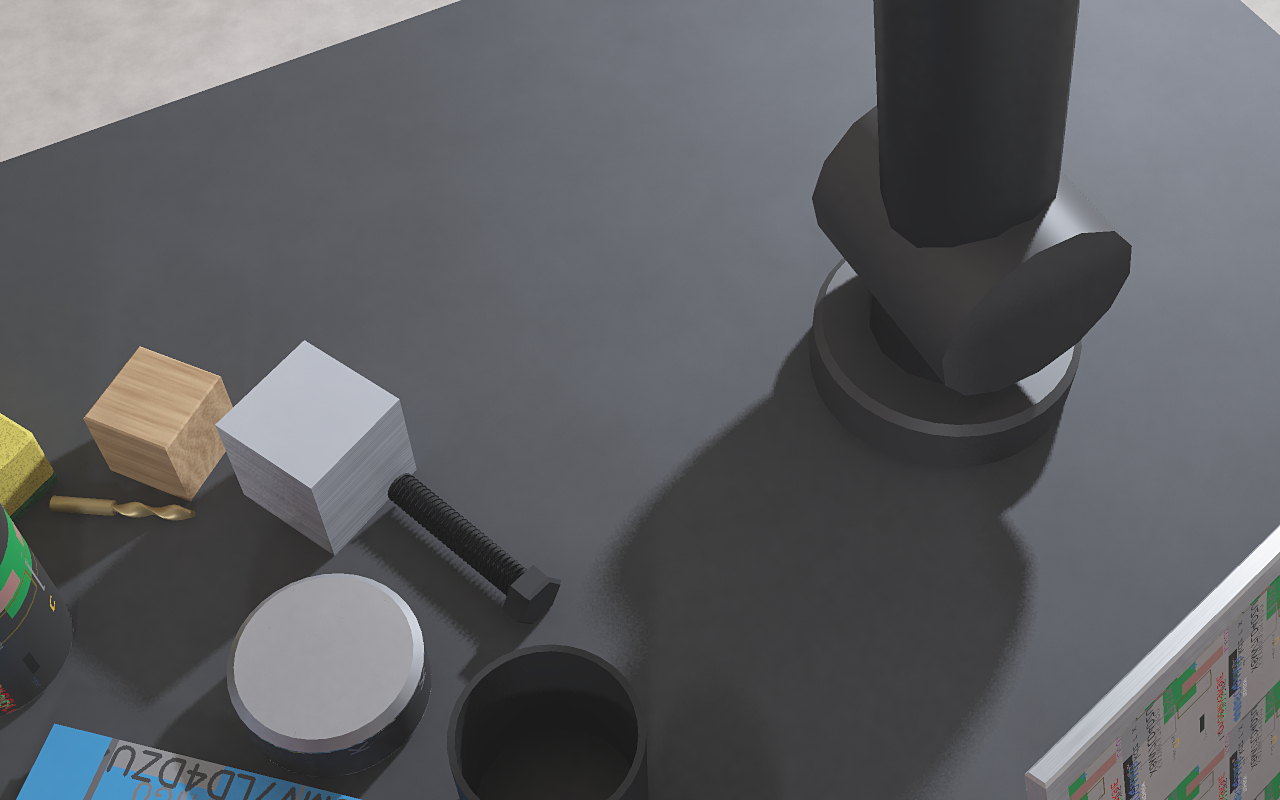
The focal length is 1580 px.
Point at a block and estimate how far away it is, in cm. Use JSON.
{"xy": [161, 423], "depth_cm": 73.8}
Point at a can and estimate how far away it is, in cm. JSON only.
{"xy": [330, 675], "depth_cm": 67.4}
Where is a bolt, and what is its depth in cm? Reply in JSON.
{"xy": [478, 551], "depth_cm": 72.7}
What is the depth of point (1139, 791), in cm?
49.8
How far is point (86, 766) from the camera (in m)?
0.674
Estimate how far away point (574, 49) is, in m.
0.949
